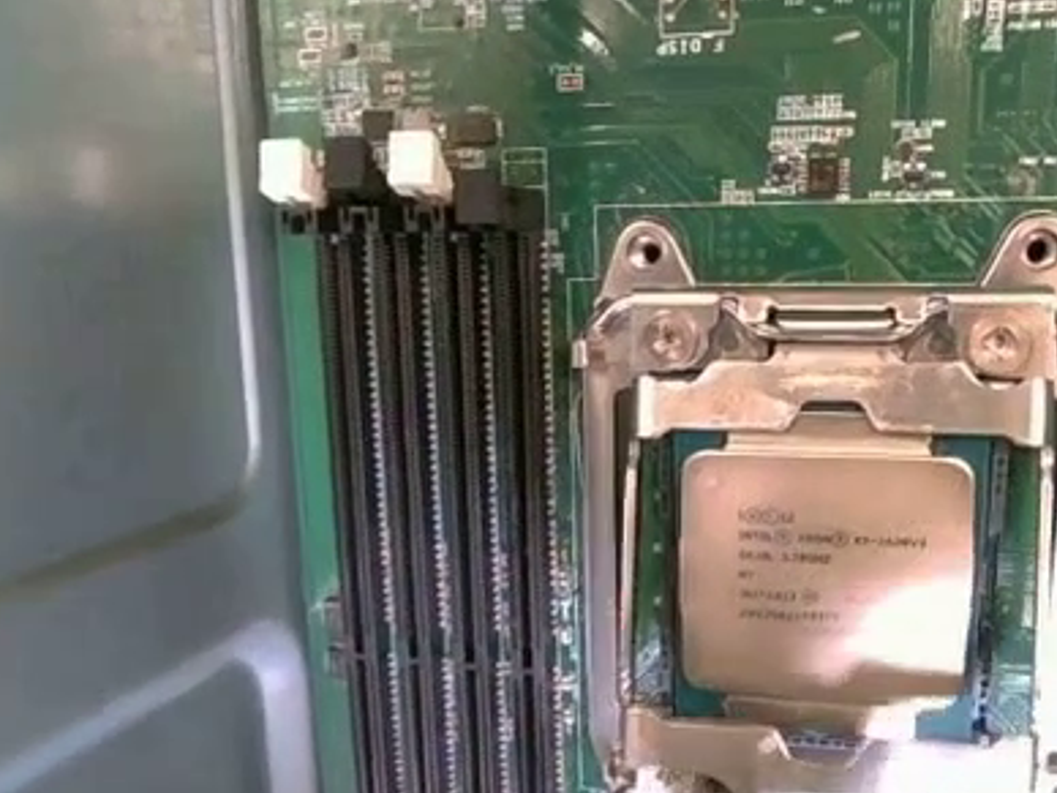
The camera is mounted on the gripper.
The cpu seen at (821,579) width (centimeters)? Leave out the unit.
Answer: 4.3
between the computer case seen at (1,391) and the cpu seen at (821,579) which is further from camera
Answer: cpu
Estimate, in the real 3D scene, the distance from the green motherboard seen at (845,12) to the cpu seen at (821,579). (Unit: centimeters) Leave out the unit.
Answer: 8.0
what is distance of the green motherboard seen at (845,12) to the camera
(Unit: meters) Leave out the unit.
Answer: 0.149
